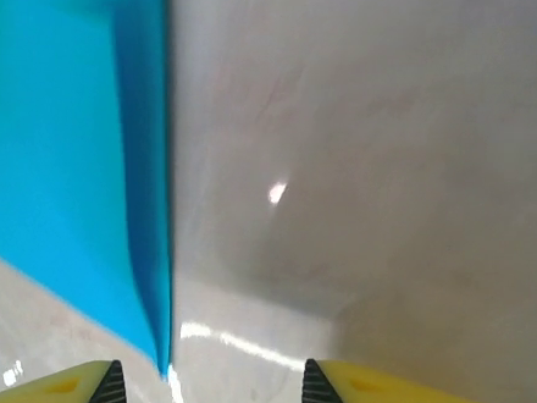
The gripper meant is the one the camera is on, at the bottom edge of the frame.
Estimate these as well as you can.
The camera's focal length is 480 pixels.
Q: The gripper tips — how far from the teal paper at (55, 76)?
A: 3.1 inches.
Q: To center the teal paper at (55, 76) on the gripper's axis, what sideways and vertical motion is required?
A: Left by 1.5 inches; up by 1.9 inches.
